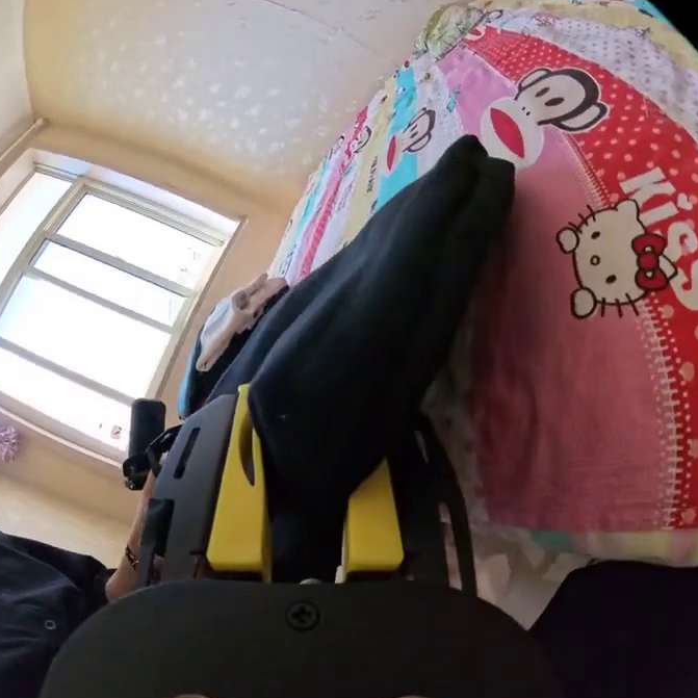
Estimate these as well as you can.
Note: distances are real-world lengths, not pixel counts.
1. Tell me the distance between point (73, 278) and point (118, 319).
0.51 m.
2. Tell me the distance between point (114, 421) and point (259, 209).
1.81 m.
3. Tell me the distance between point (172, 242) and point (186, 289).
0.44 m.
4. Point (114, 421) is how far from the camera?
1.39 m.
